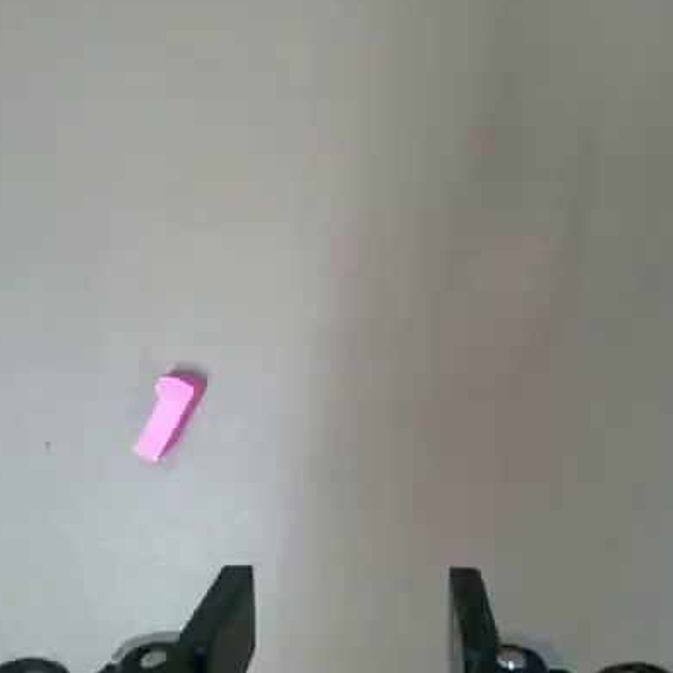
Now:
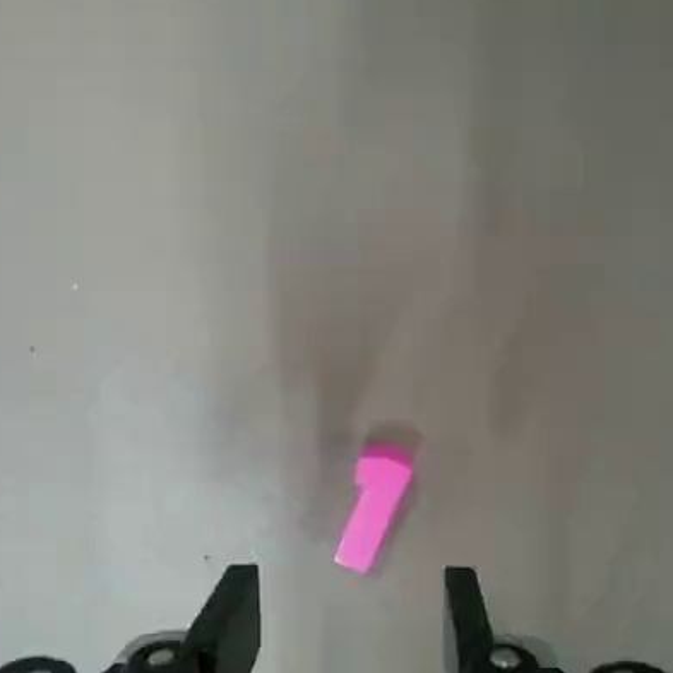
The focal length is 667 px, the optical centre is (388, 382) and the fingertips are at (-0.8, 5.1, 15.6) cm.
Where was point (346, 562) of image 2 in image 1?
[142, 452]
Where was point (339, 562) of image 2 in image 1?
[137, 451]
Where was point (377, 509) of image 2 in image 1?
[170, 415]
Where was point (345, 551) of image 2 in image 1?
[142, 443]
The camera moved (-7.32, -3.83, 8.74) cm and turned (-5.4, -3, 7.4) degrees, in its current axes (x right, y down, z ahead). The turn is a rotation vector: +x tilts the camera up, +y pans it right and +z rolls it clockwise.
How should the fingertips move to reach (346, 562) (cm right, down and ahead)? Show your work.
In image 1: (142, 452)
Lens distortion: small
Corrected for the turn = (142, 452) rotated by (5.4, 3, -7.4) degrees = (189, 416)
Shift in x = 189 - 346 = -157 px
Pixels from centre = 189 - 388 = -199 px
Depth = (focal length * move right - pixels from centre * move ahead) / shift = (667 * (-7.32) - (-199) * 8.74) / (-157) = (-4882.44 - (-1739.26)) / (-157) = -3143.18 / (-157) = 20.0 cm
Right of the camera = (x - centre x) * depth / focal length = (346 - 388) * 20.0 / 667 = -1.3 cm
Down from the camera = (y - centre y) * depth / focal length = (562 - 382) * 20.0 / 667 = 5.4 cm
Offset = (right, down, depth) - fingertips = (-1.3, 5.4, 20.0) - (-0.8, 5.1, 15.6) = (-0.5, 0.3, 4.4) cm
If I closed now, would that point be between the fingertips? no
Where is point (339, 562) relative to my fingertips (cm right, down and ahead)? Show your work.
In image 1: (137, 451)
Lens distortion: small
Corrected for the turn = (137, 451) rotated by (5.4, 3, -7.4) degrees = (184, 416)
Shift in x = 184 - 339 = -155 px
Pixels from centre = 184 - 388 = -204 px
Depth = (focal length * move right - pixels from centre * move ahead) / shift = (667 * (-7.32) - (-204) * 8.74) / (-155) = (-4882.44 - (-1782.96)) / (-155) = -3099.48 / (-155) = 20.0 cm
Right of the camera = (x - centre x) * depth / focal length = (339 - 388) * 20.0 / 667 = -1.5 cm
Down from the camera = (y - centre y) * depth / focal length = (562 - 382) * 20.0 / 667 = 5.4 cm
Offset = (right, down, depth) - fingertips = (-1.5, 5.4, 20.0) - (-0.8, 5.1, 15.6) = (-0.7, 0.3, 4.4) cm
If I closed now, would that point be between the fingertips? no
